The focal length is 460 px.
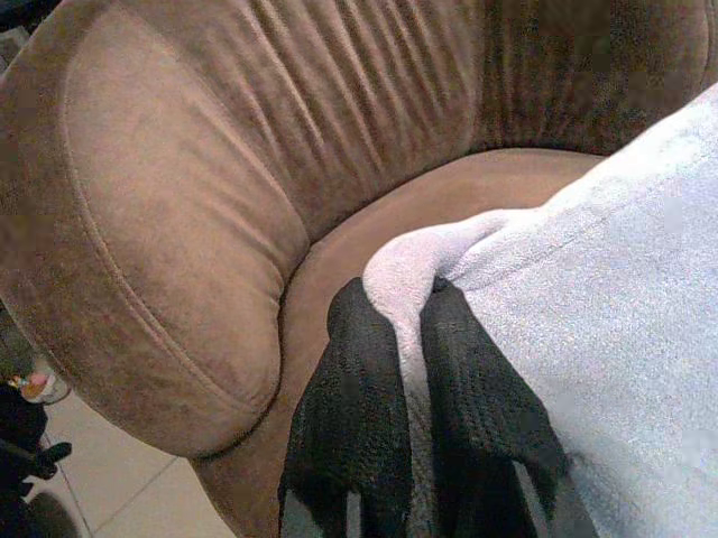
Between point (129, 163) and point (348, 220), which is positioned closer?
point (129, 163)

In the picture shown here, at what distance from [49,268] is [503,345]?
36.7cm

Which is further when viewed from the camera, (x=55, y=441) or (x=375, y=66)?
(x=55, y=441)

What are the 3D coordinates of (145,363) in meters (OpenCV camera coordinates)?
(-0.173, 0.072, 0.364)

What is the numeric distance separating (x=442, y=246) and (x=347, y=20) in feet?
1.933

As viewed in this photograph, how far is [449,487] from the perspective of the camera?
6.5 cm

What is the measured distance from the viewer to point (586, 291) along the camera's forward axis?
0.093 metres

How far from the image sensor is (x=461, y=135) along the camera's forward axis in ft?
2.409

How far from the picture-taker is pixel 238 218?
0.517 metres

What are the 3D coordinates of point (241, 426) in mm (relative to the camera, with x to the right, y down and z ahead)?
(-121, 152, 458)

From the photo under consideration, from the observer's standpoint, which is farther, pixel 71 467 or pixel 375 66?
pixel 71 467

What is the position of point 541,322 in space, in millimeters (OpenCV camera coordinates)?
(34, 10, 90)

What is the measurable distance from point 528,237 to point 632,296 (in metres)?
0.023

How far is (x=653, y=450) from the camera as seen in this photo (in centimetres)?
7.8

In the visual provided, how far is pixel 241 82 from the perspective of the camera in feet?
1.766

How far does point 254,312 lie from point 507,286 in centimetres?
41.9

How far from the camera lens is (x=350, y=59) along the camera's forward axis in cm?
60.5

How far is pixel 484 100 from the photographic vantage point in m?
0.708

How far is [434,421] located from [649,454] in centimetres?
3.8

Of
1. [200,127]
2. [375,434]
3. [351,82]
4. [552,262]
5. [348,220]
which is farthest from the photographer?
[348,220]

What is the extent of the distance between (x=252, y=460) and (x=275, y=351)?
114 millimetres

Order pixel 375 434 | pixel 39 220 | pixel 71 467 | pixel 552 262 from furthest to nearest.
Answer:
1. pixel 71 467
2. pixel 39 220
3. pixel 552 262
4. pixel 375 434

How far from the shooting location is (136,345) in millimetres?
359
